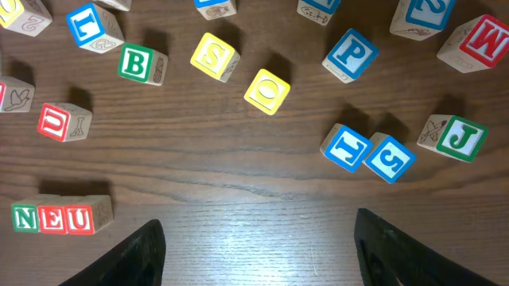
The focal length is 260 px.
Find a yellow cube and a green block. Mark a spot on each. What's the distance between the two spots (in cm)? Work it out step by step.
Yellow cube: pixel (269, 90), depth ≈ 21.5 cm
Green block: pixel (464, 136), depth ≈ 20.0 cm
Offset in the image plane ≈ 15.6 cm
Depth offset = 21.5 − 20.0 = 1.5 cm
Distance = √(offset in the image plane² + depth offset²) = √(15.6² + 1.5²) = 15.7 cm
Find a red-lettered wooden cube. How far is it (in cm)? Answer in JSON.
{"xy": [89, 214], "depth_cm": 25.2}
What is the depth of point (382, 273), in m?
0.080
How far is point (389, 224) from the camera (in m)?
0.079
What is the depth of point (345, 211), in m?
0.249
